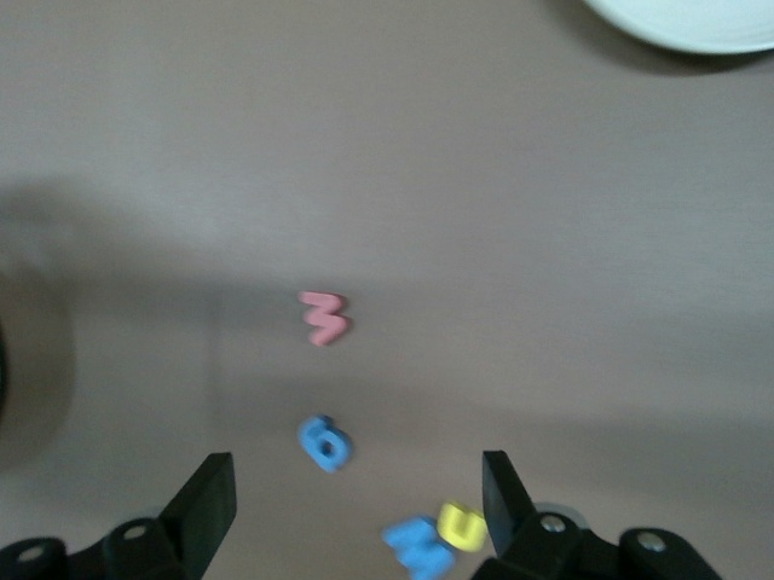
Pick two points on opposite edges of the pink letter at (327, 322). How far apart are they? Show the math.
True size ~ 3.2 cm
Edge pixels: (320, 293), (332, 341)
Size in pixels = sqrt((332 - 320)**2 + (341 - 293)**2) = 49 px
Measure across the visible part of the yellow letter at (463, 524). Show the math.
True size ~ 2.4 cm
Edge pixels: (454, 546), (470, 508)
Size in pixels = sqrt((470 - 454)**2 + (546 - 508)**2) = 41 px
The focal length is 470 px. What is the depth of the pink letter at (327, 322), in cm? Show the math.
Depth = focal length * true size / size in pixels = 470 * 3.2 / 49 = 30.7 cm
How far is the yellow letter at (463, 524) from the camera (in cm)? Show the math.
Depth = focal length * true size / size in pixels = 470 * 2.4 / 41 = 27.5 cm
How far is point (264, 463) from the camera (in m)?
0.322
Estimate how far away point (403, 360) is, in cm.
29.9
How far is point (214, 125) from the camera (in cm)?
32.2
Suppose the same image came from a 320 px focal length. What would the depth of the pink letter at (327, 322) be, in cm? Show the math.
Depth = focal length * true size / size in pixels = 320 * 3.2 / 49 = 20.9 cm
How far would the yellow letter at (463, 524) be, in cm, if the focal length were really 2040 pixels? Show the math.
Depth = focal length * true size / size in pixels = 2040 * 2.4 / 41 = 119.4 cm
